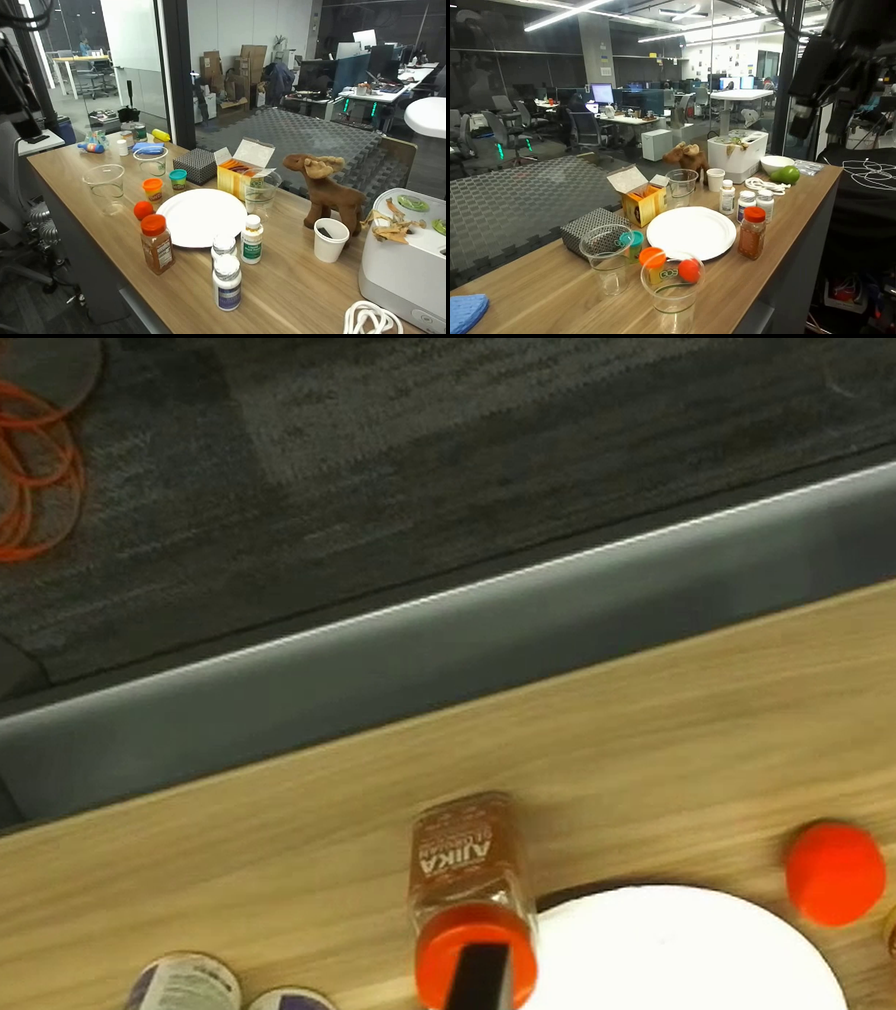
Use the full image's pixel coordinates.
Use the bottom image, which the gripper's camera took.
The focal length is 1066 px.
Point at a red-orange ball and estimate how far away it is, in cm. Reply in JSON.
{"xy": [833, 873], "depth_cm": 45.5}
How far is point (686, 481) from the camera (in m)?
1.48
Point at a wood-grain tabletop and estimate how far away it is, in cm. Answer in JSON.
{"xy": [683, 741], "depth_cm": 46.3}
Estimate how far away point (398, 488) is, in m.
1.44
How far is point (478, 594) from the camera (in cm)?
131.0
